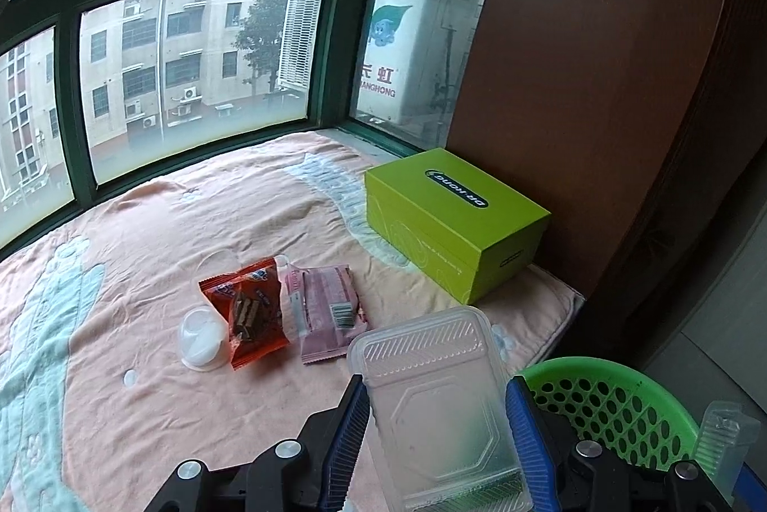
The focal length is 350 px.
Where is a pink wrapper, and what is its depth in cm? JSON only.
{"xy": [328, 311], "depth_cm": 33.8}
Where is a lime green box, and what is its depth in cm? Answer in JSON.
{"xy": [469, 230], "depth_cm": 36.2}
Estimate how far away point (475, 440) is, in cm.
11.9
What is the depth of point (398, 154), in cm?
70.9
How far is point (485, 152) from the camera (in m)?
0.46
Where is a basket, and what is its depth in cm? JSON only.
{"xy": [612, 405], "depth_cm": 33.8}
